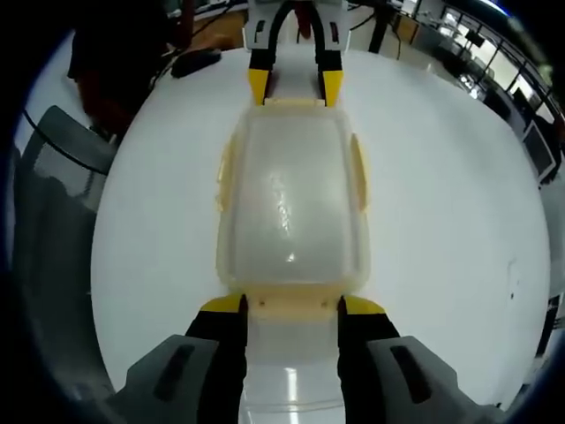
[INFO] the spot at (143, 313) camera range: 11cm
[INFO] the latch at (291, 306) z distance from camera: 12cm
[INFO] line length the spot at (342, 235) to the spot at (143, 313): 19cm
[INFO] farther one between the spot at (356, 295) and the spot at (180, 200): the spot at (180, 200)
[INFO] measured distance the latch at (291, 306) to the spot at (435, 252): 13cm
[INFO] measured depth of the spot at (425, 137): 17cm
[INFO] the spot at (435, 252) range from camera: 13cm
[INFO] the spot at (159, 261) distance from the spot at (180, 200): 6cm
